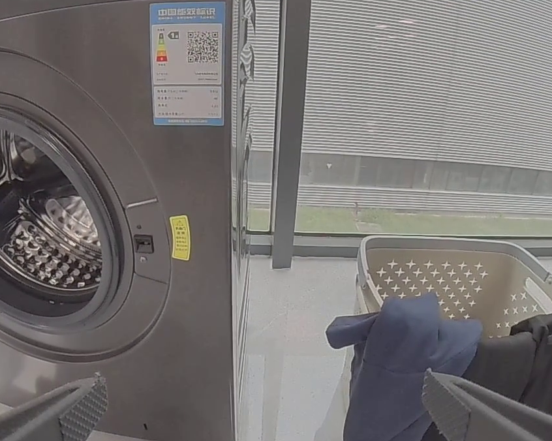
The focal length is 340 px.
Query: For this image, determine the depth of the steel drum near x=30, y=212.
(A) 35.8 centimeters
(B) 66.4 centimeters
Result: B
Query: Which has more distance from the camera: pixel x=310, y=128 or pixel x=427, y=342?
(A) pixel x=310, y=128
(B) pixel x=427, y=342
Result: A
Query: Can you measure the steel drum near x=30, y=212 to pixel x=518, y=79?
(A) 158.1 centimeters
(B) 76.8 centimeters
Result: A
